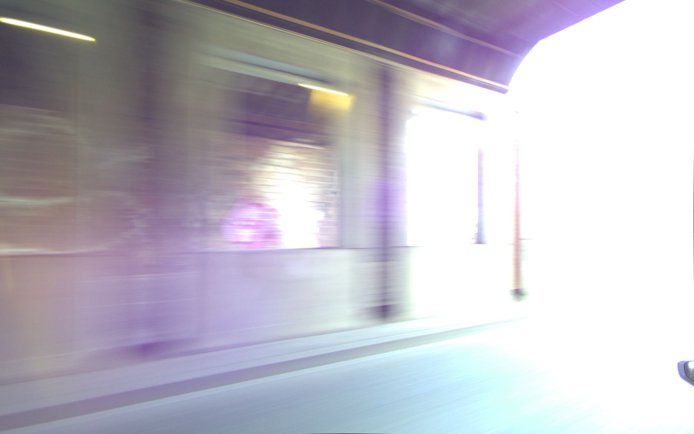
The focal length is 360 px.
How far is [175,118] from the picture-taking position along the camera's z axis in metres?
4.15

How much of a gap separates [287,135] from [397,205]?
263 inches

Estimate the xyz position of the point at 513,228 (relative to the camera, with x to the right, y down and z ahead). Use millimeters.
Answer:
(3249, 158, 7054)

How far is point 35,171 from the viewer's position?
322 inches

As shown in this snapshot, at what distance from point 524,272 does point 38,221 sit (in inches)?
422

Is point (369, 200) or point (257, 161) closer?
point (369, 200)

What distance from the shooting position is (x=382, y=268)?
5475mm

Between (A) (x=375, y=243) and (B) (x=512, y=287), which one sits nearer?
(A) (x=375, y=243)

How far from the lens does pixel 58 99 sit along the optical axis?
339cm

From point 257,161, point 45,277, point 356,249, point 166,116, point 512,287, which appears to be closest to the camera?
point 45,277

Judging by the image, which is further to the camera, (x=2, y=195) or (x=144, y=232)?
(x=2, y=195)

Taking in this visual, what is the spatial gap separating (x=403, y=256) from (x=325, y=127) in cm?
225

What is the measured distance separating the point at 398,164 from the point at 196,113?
2910 mm

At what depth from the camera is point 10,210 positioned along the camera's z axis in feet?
26.1

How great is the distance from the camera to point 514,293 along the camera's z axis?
23.7 feet

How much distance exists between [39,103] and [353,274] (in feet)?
26.9

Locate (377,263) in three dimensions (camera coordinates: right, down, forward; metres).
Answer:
(0.43, 0.63, 5.40)

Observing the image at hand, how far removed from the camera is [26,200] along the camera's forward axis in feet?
26.5

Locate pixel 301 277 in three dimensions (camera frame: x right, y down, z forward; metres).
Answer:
(-0.62, 0.73, 4.62)

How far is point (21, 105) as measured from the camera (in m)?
8.00

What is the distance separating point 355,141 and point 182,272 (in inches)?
109

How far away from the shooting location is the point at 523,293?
7088 mm

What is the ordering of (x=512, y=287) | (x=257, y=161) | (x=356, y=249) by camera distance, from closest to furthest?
(x=356, y=249)
(x=512, y=287)
(x=257, y=161)
